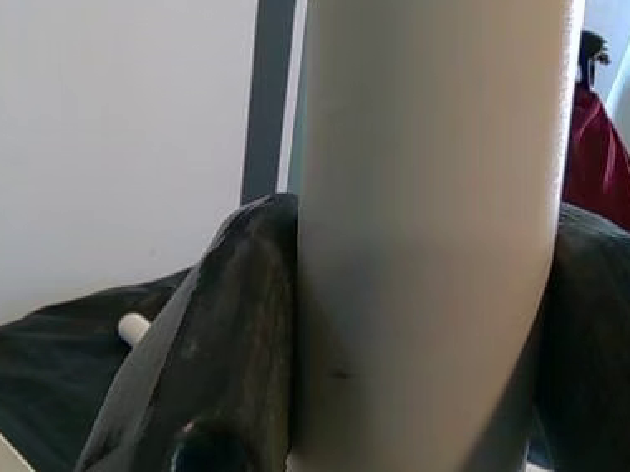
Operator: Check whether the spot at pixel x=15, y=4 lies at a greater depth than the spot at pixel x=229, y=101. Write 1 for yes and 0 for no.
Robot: 0
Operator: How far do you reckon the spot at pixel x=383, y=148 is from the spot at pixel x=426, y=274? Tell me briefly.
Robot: Looks like 1.4 centimeters.
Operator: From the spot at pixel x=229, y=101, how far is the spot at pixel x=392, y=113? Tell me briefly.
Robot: Straight line: 82.7 centimeters.
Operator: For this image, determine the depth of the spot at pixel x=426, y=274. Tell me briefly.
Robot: 7.1 centimeters from the camera.
